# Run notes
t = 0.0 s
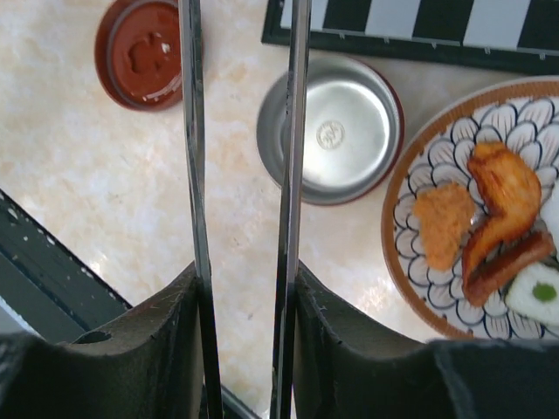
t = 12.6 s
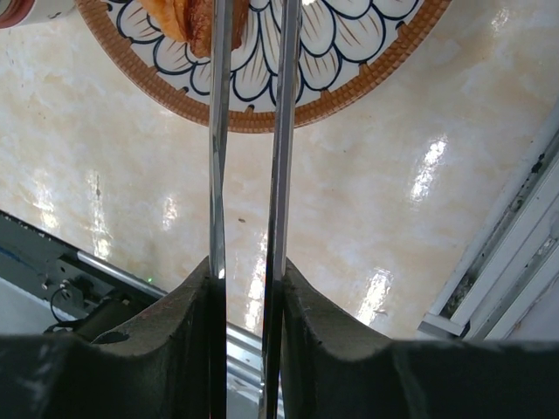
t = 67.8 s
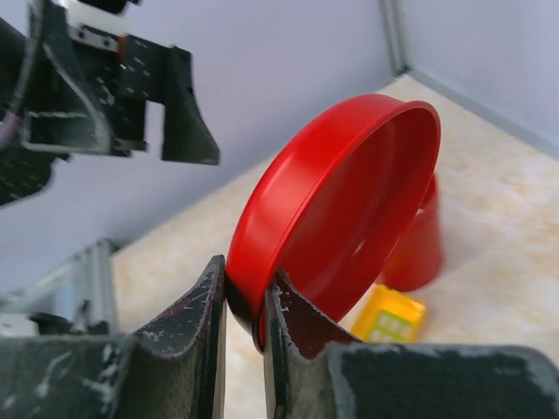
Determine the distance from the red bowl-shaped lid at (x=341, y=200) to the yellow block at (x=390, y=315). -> I'd say 34 centimeters.
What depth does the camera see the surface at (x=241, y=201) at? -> It's roughly 71 centimeters from the lens.
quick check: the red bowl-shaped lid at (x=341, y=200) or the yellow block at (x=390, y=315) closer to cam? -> I'd say the red bowl-shaped lid.
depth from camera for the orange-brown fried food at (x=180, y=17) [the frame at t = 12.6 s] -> About 19 centimeters from the camera.
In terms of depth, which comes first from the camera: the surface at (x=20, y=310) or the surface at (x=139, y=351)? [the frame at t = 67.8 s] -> The surface at (x=139, y=351), I think.
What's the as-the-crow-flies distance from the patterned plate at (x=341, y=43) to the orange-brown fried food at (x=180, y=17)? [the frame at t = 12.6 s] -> It's about 8 centimeters.
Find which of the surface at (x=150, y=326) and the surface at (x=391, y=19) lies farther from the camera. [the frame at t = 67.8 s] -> My answer is the surface at (x=391, y=19).
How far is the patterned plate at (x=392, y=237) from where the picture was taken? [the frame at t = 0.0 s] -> Depth: 31 centimeters.
